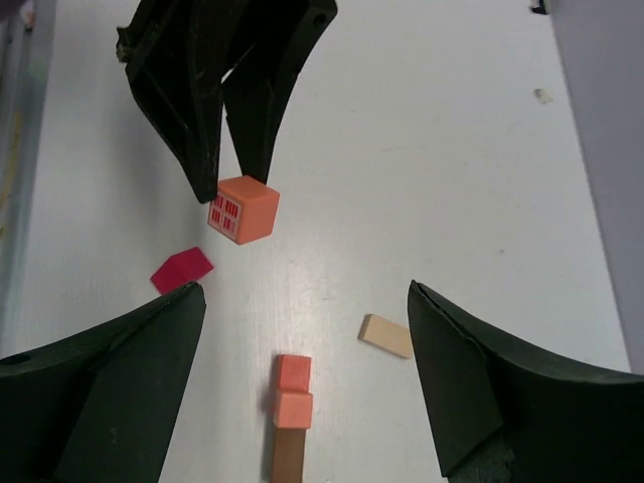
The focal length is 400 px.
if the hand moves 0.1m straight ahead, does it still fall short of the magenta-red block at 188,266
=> yes
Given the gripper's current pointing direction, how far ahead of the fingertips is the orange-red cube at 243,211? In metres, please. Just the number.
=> 0.078
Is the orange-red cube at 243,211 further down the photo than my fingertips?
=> no
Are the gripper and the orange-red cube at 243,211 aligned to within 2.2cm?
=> no
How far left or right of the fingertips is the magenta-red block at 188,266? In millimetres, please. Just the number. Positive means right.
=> -126
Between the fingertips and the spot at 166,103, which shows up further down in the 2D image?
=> the fingertips
